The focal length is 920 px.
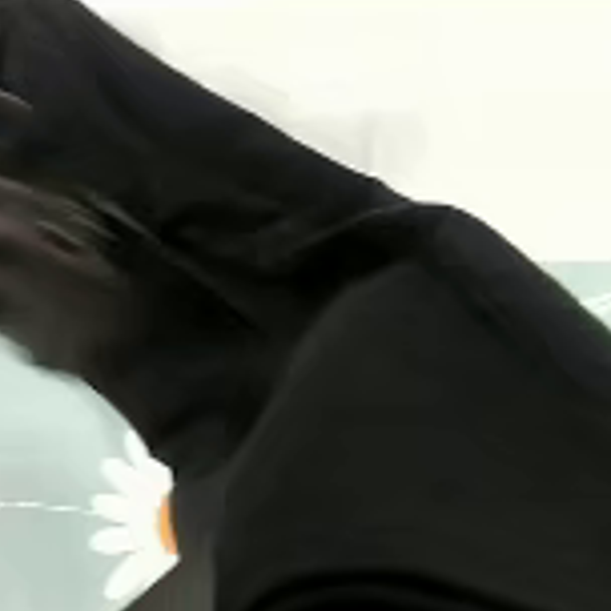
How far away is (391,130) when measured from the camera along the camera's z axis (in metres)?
0.46

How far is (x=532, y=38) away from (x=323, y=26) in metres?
0.10

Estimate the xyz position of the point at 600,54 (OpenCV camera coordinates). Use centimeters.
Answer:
(13.1, -11.1, 43.5)

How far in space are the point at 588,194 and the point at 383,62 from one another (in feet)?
0.40

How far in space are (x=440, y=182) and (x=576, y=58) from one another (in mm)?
79

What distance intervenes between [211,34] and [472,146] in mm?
160

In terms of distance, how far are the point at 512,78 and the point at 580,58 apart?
0.03 metres

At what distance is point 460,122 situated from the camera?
1.482 ft

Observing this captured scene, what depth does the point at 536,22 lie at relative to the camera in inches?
17.64

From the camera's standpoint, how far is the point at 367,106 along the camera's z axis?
470mm

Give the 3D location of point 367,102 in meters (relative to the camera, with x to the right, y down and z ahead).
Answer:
(0.030, -0.100, 0.470)

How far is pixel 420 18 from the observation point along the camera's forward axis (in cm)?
46.9

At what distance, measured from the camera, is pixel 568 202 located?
427 mm

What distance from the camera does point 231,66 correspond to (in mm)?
502

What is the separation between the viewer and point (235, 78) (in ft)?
1.64

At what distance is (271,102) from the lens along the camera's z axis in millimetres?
491

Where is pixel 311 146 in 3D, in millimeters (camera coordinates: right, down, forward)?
(3, -80, 478)
